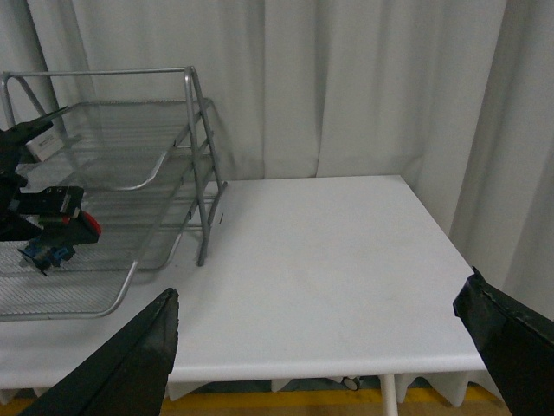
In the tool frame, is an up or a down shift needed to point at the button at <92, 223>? Down.
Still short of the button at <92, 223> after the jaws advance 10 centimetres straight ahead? Yes.
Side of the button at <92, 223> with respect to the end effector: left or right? Left.
